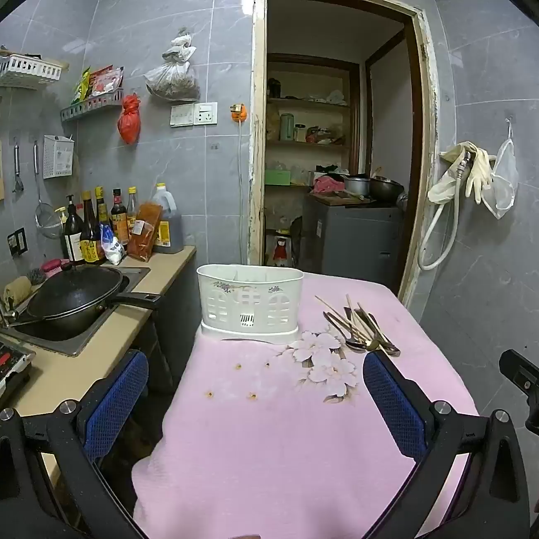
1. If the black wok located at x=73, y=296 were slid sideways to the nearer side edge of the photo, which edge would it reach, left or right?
left
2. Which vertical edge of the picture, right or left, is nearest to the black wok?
left
